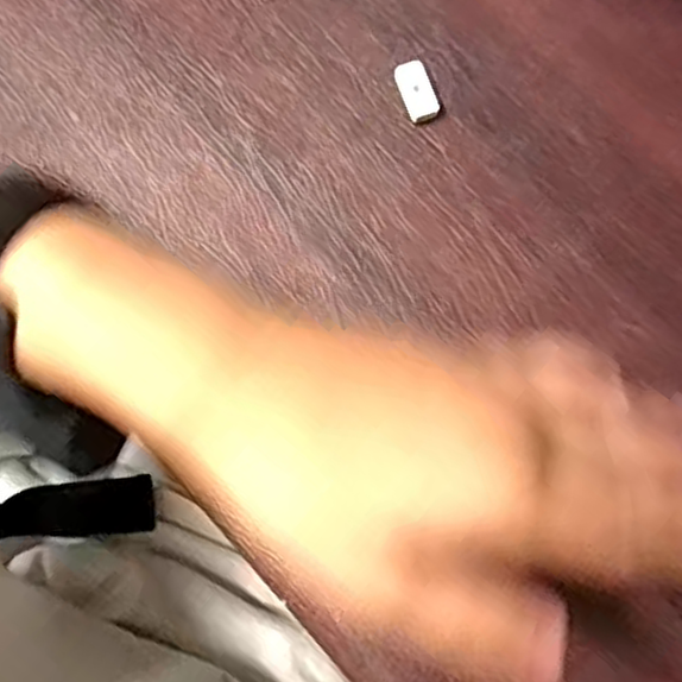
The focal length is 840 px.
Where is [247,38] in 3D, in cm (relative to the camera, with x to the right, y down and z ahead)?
(-4.2, -13.5, 37.6)

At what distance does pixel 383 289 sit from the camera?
34.8 cm

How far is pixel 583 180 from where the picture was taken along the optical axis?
35.5 cm

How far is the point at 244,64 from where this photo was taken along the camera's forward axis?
37.3 centimetres

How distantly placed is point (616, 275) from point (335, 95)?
14.2 cm

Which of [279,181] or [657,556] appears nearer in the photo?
[657,556]

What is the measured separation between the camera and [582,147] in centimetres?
35.9

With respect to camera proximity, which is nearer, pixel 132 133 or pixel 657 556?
pixel 657 556

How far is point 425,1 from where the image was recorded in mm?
380

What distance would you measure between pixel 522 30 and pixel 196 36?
5.75 inches

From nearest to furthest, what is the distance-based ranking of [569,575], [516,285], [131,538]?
[569,575]
[516,285]
[131,538]

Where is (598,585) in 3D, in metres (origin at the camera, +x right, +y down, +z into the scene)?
(0.070, 0.066, 0.230)

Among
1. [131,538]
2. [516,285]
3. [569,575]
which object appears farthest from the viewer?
[131,538]

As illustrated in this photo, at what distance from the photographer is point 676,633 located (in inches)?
12.44

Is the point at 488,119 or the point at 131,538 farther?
the point at 131,538

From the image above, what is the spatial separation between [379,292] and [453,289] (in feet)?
0.10

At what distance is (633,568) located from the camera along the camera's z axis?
232 millimetres

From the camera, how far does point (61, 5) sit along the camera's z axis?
38.0 cm

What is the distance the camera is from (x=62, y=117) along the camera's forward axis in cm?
36.9

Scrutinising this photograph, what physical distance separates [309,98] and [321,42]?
27 millimetres

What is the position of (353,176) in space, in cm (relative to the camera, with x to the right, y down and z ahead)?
(0.5, -7.0, 36.0)

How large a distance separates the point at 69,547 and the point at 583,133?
1.117ft

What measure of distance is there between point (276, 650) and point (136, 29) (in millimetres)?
311
